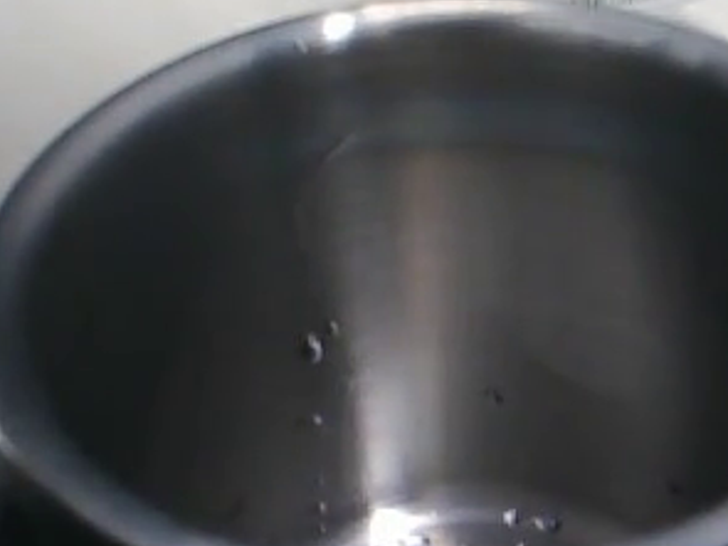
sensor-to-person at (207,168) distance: Can't see any person
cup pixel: (447,403)
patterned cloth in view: No
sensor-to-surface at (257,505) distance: 0.149 m
